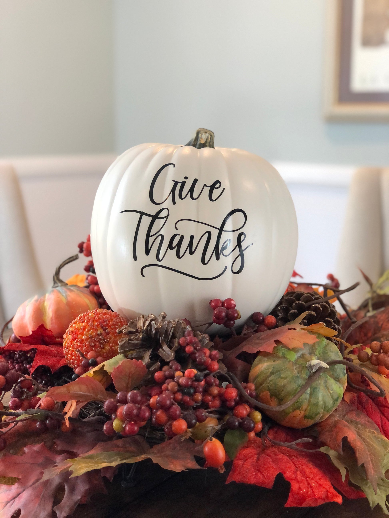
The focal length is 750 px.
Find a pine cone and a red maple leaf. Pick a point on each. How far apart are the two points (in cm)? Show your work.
Pine cone: pixel (155, 337), depth ~ 72.2 cm
Red maple leaf: pixel (293, 469), depth ~ 66.8 cm
Gap across the image ~ 16.8 cm
Depth gap = 72.2 - 66.8 = 5.4 cm
Total distance = sqrt(gap across the image**2 + depth gap**2) = sqrt(16.8**2 + 5.4**2) = 17.6 cm
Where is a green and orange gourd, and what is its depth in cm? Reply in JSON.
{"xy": [294, 376], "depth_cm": 70.4}
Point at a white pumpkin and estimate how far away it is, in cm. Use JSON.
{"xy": [192, 231], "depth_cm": 76.2}
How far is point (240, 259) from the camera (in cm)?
77.6
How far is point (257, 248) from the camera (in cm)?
78.0
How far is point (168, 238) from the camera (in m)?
0.764
